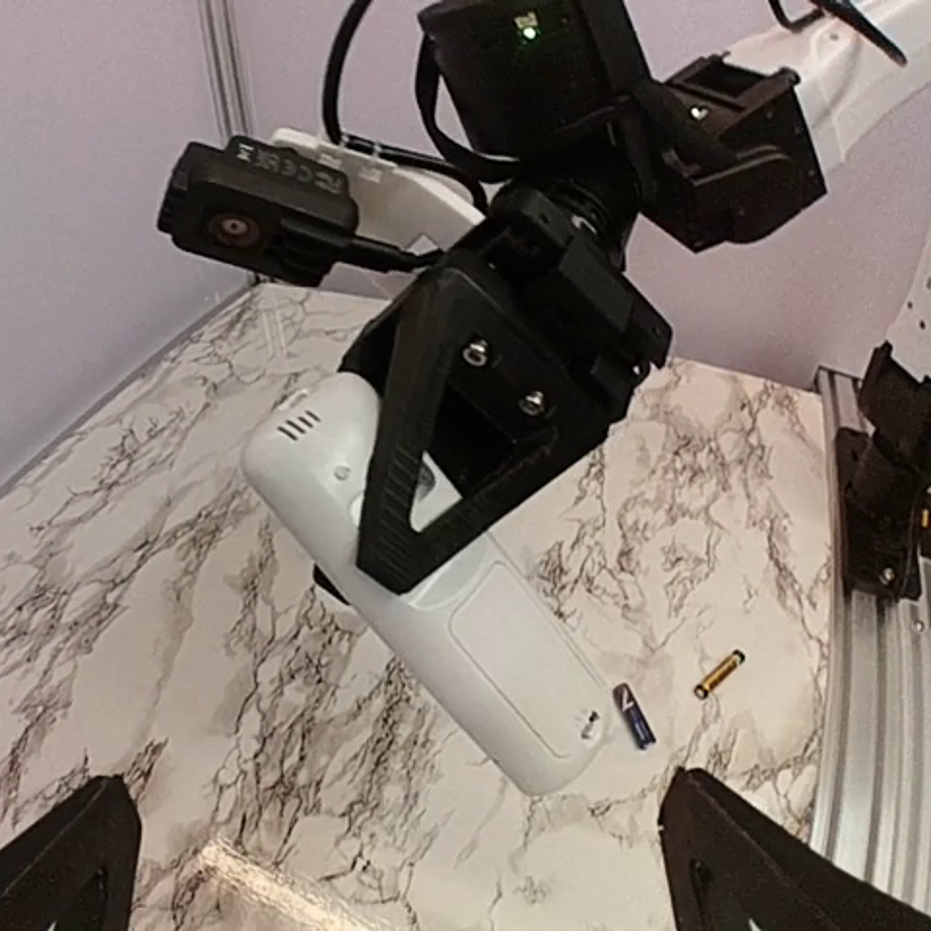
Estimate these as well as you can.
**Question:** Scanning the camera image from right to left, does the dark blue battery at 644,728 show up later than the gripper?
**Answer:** no

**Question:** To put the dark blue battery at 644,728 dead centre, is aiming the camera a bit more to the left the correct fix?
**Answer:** no

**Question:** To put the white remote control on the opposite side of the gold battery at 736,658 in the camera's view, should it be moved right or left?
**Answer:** right

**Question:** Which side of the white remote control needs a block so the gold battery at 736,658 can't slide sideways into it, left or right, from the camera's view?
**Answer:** right

